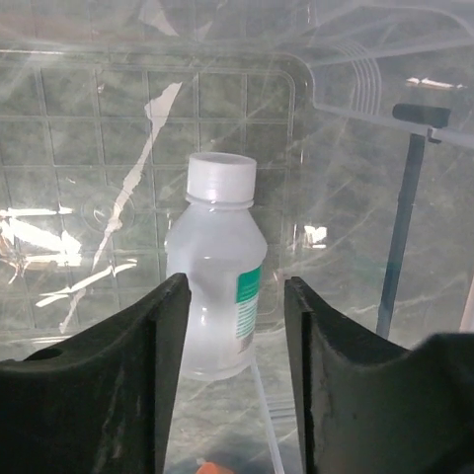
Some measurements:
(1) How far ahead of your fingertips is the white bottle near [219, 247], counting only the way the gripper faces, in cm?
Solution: 1.1 centimetres
